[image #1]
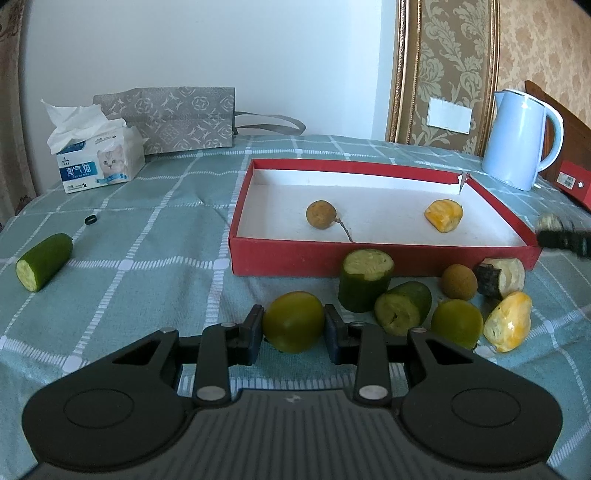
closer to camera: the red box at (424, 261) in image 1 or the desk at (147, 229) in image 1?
red box
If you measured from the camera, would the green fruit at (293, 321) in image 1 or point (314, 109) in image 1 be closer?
green fruit at (293, 321) in image 1
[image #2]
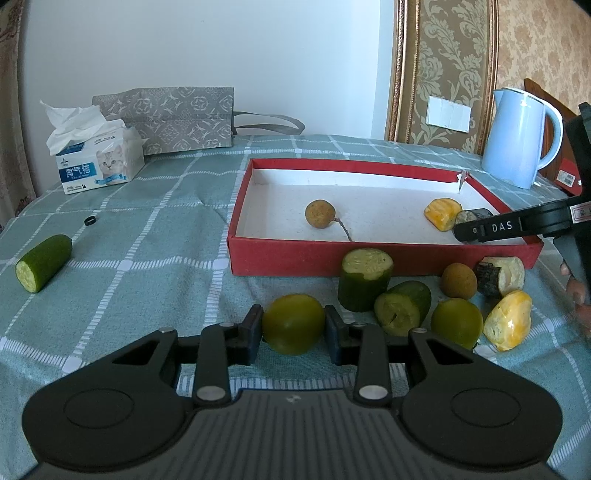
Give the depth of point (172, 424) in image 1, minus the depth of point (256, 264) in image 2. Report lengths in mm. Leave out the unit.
-148
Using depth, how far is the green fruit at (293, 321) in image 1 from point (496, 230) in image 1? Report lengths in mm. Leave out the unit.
303
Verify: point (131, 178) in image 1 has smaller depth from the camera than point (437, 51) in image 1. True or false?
true
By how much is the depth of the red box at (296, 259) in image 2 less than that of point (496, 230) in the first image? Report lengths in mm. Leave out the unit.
90
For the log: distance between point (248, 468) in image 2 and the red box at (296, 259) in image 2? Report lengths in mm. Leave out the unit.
157
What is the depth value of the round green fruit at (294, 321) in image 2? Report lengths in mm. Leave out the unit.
129
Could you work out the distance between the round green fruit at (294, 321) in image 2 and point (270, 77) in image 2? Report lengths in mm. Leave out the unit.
744
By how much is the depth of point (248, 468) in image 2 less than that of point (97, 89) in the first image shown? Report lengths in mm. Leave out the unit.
551
